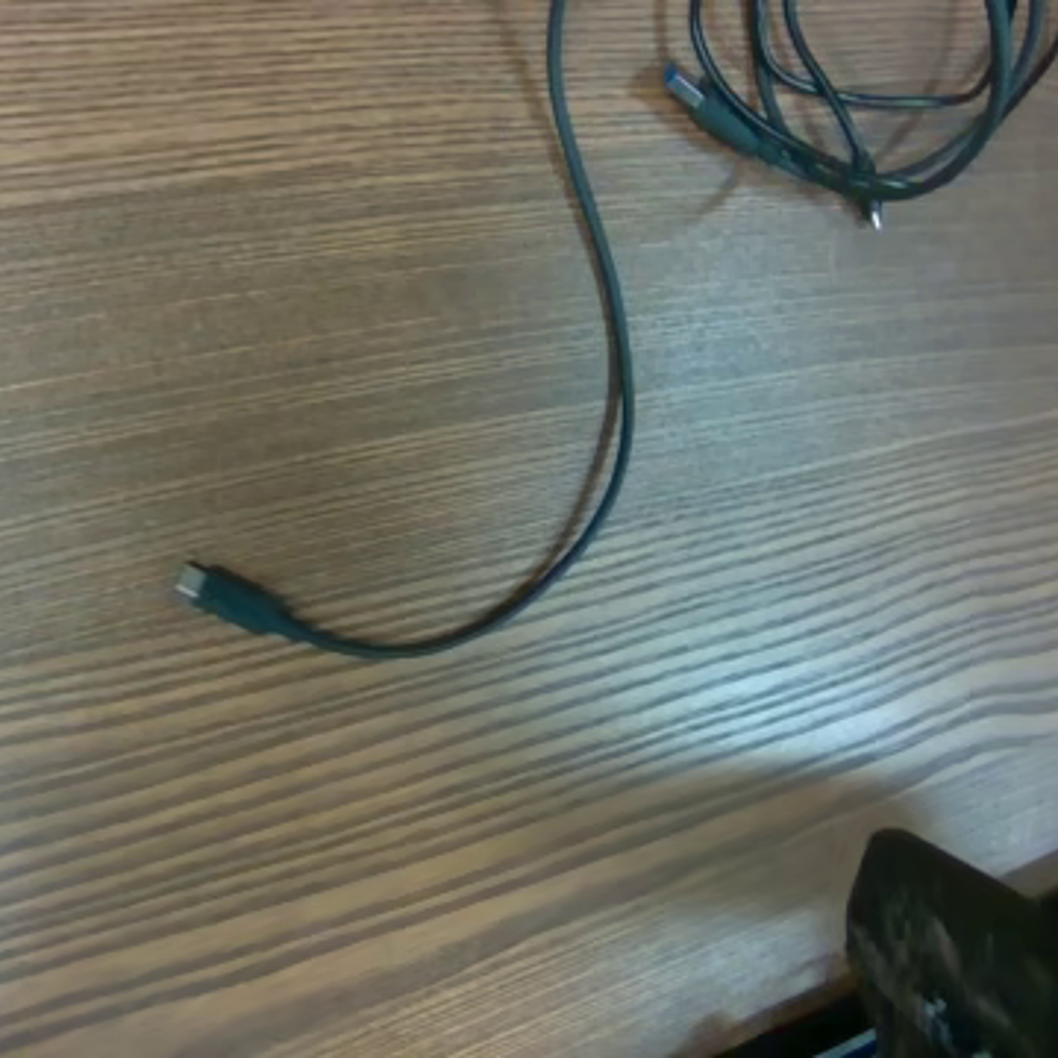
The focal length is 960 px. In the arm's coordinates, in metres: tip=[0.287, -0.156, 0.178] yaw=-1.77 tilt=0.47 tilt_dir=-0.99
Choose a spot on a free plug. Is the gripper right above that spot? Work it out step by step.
Free plug: pixel (218, 598)
Where the gripper would land: (180, 563)
Error right in the image ≈ 0.010 m
Error up in the image ≈ -0.009 m
Image right, in the arm's axes = (cos(yaw), sin(yaw)) = (cos(-1.77), sin(-1.77)) = (-0.198, -0.980)
Image up, in the arm's axes = (-sin(yaw), cos(yaw)) = (0.980, -0.198)
Move = error right × image right + error up × image up = 0.010 × (-0.198, -0.980) + (-0.009) × (0.980, -0.198) = (-0.011, -0.008) m
Target = tip + move = (0.287, -0.156) + (-0.011, -0.008) = (0.276, -0.164) m
Length of the move = √((-0.011)² + (-0.008)²) = 0.014 m
Lined up (within 0.02 m)? 0.014 < 0.02, so yes
